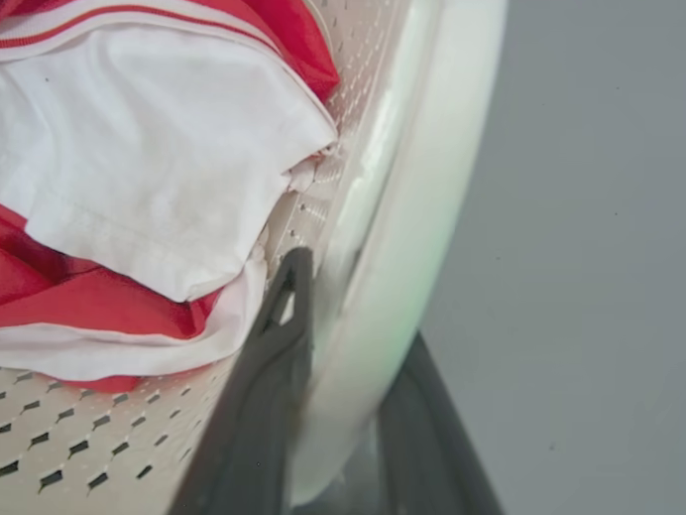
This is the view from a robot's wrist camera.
**Question:** Compute the depth of the spot at pixel (86, 370) in camera coordinates. Tell me briefly.
**Answer:** From the lens, the spot at pixel (86, 370) is about 195 millimeters away.

**Question:** How far is the spot at pixel (86, 370) away from the spot at pixel (35, 81)? Tell me briefly.
**Answer:** The spot at pixel (86, 370) and the spot at pixel (35, 81) are 118 millimeters apart.

**Question:** Compute the depth of the spot at pixel (162, 185) in camera coordinates. Tell me briefly.
**Answer:** The distance from the camera to the spot at pixel (162, 185) is 201 millimeters.

**Question:** Measure how far the spot at pixel (239, 318) and the spot at pixel (162, 185) are from each other. Tell me briefly.
**Answer:** The spot at pixel (239, 318) and the spot at pixel (162, 185) are 66 millimeters apart.

